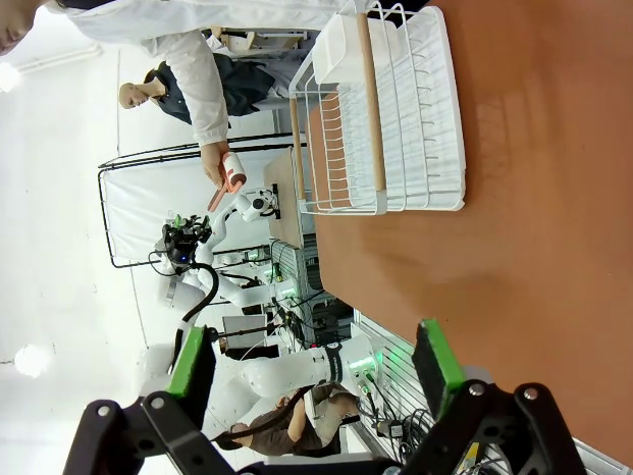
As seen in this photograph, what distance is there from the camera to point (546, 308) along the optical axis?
0.37 m

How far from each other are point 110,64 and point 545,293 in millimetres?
4800

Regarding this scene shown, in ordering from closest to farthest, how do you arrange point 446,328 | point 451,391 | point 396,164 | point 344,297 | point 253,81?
1. point 451,391
2. point 446,328
3. point 396,164
4. point 344,297
5. point 253,81

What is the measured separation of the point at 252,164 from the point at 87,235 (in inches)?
82.13

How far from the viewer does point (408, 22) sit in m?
0.54

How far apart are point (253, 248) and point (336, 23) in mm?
2796

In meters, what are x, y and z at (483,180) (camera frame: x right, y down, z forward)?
(0.225, -0.077, 0.459)

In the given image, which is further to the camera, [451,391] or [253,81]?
[253,81]

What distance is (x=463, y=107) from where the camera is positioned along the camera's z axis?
47.4 centimetres

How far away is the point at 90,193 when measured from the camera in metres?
3.63

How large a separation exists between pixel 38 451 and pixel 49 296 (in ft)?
7.11

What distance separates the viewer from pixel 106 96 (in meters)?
3.65

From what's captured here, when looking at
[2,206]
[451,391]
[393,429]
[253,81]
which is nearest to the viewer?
[451,391]

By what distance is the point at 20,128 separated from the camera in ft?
10.85

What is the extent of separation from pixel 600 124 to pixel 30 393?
17.526 feet

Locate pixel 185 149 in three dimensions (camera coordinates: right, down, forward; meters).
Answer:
(-1.320, -0.887, 3.479)

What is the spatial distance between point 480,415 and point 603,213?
318 millimetres

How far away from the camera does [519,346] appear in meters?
0.42

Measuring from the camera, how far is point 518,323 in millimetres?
419

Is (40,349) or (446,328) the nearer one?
(446,328)

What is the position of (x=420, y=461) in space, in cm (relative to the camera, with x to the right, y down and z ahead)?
(2.4, 5.1, 7.2)

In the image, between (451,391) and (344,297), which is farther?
(344,297)

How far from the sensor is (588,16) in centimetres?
24.3
